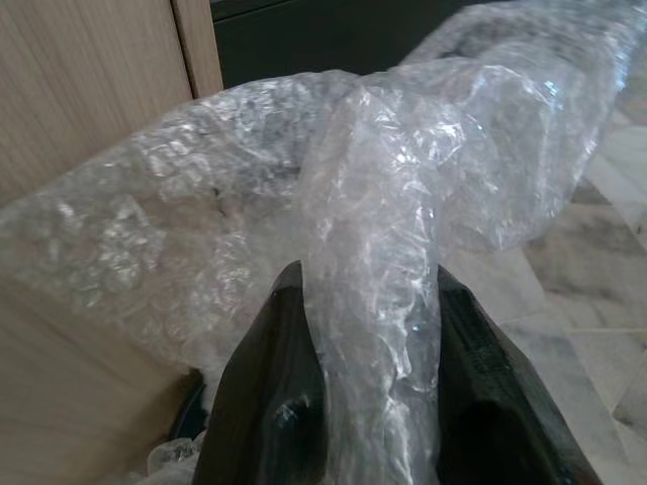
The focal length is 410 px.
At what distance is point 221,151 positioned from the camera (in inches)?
5.38

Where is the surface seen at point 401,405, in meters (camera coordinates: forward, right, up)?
(0.060, 0.011, -0.024)

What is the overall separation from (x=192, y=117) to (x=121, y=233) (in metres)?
0.046

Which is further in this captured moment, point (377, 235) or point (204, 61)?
point (204, 61)

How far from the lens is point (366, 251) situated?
6.6 centimetres

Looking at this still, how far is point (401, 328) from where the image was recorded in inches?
2.45

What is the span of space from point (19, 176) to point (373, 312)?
0.524 feet

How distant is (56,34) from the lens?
0.140 m

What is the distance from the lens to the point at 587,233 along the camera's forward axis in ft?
3.324

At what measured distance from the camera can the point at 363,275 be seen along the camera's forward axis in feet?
0.210

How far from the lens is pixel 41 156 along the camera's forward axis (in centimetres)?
15.8

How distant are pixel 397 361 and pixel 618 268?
1130 mm

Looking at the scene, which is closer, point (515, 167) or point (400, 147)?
point (400, 147)

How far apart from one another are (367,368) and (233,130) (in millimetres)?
100

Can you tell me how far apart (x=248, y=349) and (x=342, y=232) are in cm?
2.4

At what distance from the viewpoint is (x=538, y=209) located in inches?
4.53

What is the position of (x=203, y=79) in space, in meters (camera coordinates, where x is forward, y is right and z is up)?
(0.194, -0.058, 0.077)

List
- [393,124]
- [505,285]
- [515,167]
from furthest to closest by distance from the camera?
[505,285] → [515,167] → [393,124]

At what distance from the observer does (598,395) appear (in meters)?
0.795

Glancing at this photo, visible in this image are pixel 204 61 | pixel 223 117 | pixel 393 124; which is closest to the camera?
pixel 393 124

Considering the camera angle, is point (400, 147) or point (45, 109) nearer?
point (400, 147)

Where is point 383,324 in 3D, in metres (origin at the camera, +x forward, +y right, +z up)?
(0.062, 0.009, -0.012)
